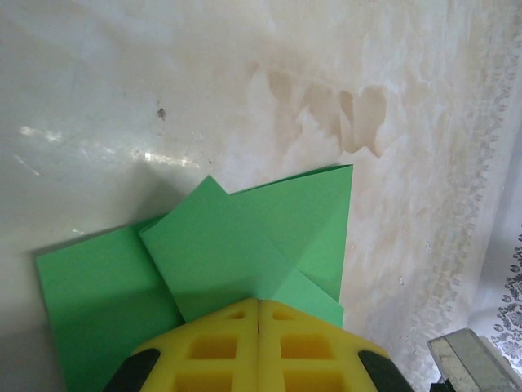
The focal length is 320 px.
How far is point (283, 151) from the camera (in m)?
0.091
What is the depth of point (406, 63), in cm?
14.1
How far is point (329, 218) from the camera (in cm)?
11.1
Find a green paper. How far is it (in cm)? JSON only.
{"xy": [109, 302], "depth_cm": 6.1}
